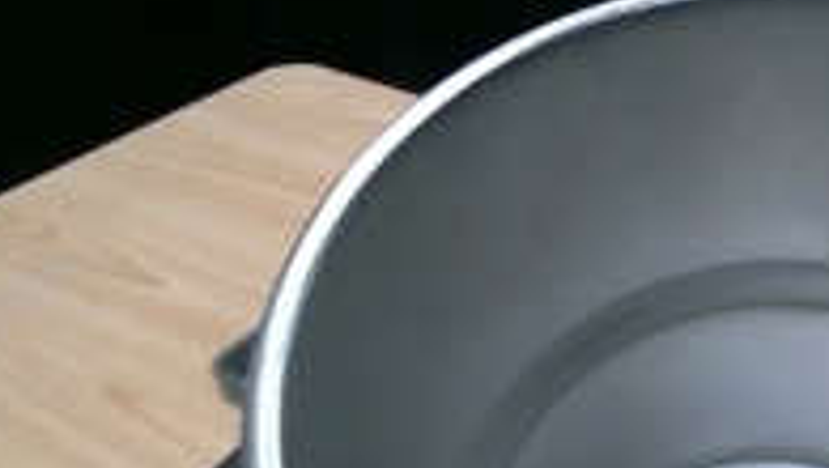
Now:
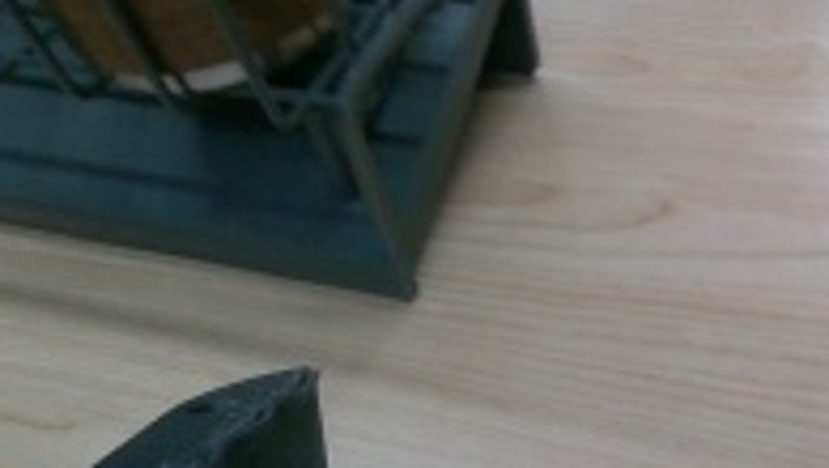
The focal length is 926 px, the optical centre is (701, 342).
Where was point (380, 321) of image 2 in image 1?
out of view
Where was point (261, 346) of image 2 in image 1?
out of view
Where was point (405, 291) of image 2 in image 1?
out of view
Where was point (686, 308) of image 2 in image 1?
out of view
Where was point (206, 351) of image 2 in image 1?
out of view
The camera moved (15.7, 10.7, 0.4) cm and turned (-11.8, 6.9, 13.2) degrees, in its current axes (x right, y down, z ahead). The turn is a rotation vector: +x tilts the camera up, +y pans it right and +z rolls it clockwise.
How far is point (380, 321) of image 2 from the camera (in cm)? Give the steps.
Same point in image 1: out of view, so can't triangulate
Estimated depth ≈ 22.7 cm
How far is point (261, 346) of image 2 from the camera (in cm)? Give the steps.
Same point in image 1: out of view, so can't triangulate
Estimated depth ≈ 22.3 cm
